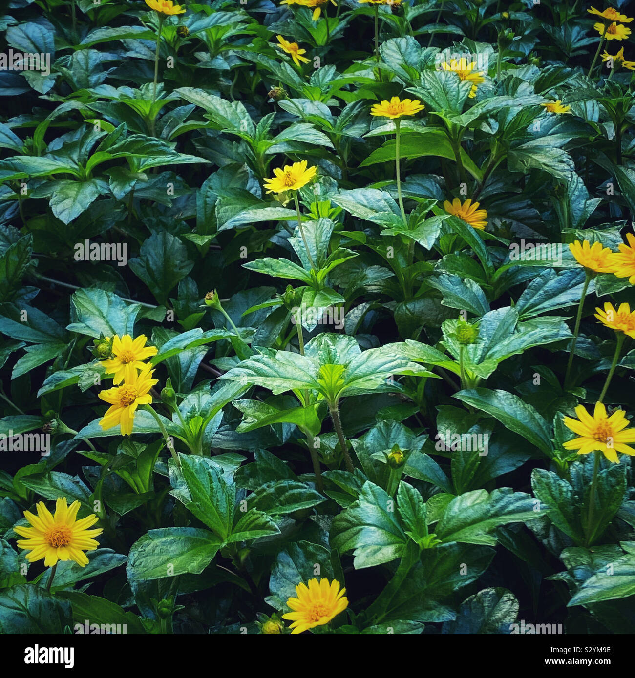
Give the 3D distance separating the green leaf at [483, 514] and the yellow flower at [58, 534]. A rough figure will do. Answer: 0.14m.
width of the yellow flower at [58, 534]? A rough figure will do. Answer: 0.03m.
Give me the depth of the green leaf at [483, 514]. A rough figure will do. Answer: 0.33m.
Which sits further from the lens, the flower stem at [577, 328] or the plant stem at [157, 64]? Answer: The plant stem.
